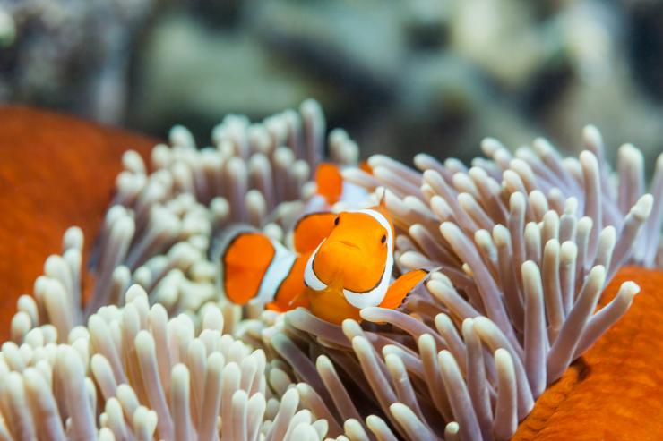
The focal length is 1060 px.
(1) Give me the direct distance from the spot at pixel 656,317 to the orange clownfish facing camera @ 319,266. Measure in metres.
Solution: Approximately 0.100 m.
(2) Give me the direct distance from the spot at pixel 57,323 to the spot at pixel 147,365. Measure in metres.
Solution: Approximately 0.057 m.
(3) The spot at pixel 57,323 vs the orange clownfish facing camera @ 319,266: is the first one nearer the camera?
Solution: Nope.
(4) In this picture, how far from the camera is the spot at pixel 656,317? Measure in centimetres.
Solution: Approximately 30.3 cm.
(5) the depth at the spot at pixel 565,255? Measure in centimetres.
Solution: Approximately 29.5 cm.
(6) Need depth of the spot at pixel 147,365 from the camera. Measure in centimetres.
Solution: Approximately 28.4 cm.
